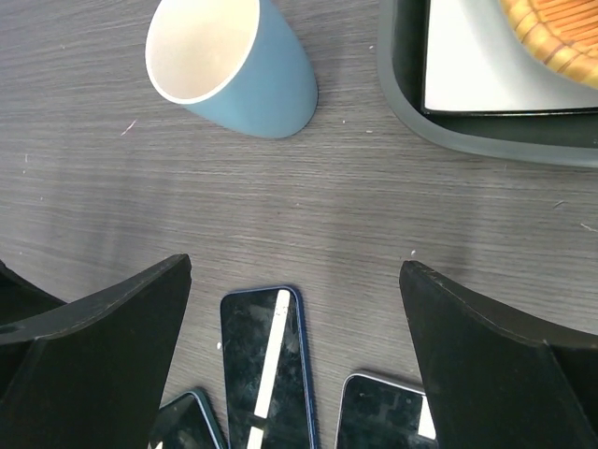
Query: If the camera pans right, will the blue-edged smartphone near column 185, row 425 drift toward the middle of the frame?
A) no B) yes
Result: A
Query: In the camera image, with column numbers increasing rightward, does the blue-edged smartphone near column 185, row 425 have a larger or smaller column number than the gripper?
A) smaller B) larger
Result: A
